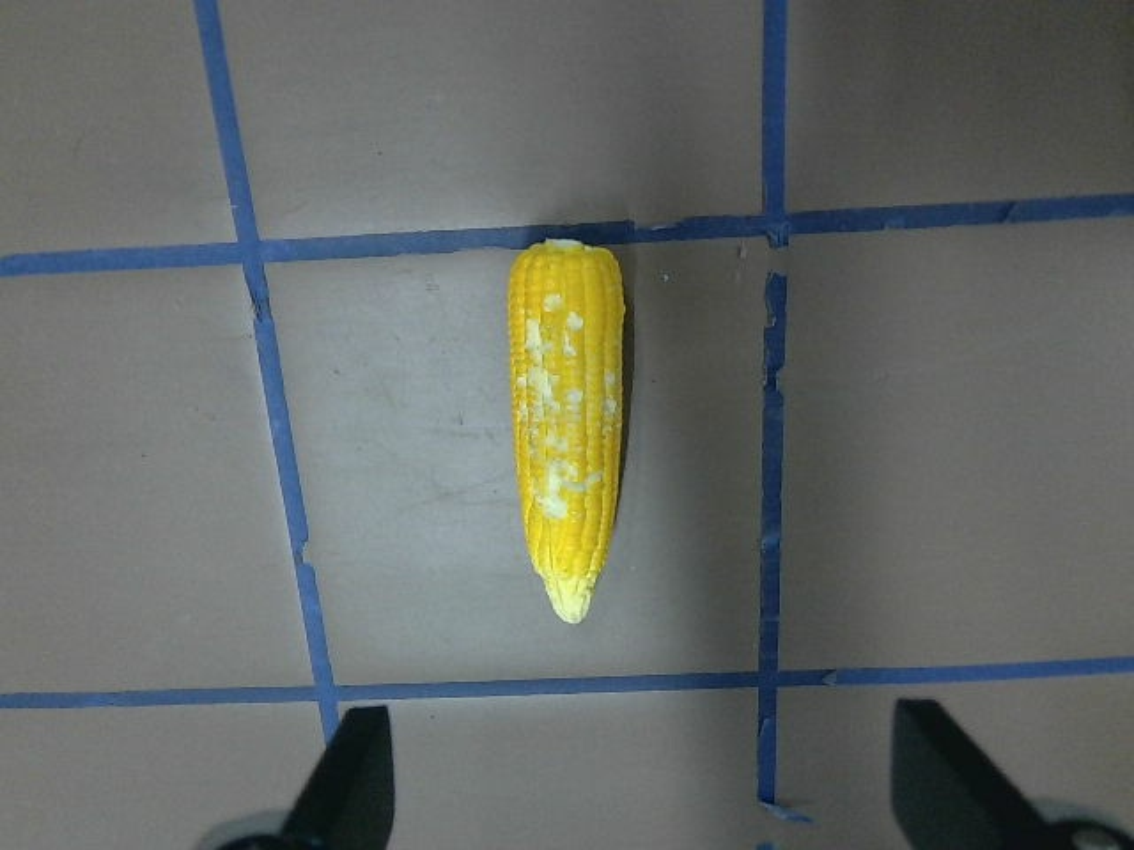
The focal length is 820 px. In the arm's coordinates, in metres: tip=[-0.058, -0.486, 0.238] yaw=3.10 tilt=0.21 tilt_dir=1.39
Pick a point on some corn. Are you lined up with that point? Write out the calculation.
Corn: pixel (567, 445)
Going straight down, the gripper lands at: (613, 414)
Gap right in the picture ≈ -0.021 m
Gap up in the picture ≈ -0.012 m
Picture right, in the arm's axes = (cos(yaw), sin(yaw)) = (cos(3.10), sin(3.10)) = (-0.999, 0.042)
Picture up, in the arm's axes = (-sin(yaw), cos(yaw)) = (-0.042, -0.999)
Move = gap right · picture right + gap up · picture up = -0.021 · (-0.999, 0.042) + (-0.012) · (-0.042, -0.999) = (0.021, 0.011) m
Target = tip + move = (-0.058, -0.486) + (0.021, 0.011) = (-0.037, -0.475) m
Length of the move = √(0.021² + 0.011²) = 0.024 m
Lined up (within 0.02 m)? 0.024 ≥ 0.02, so no
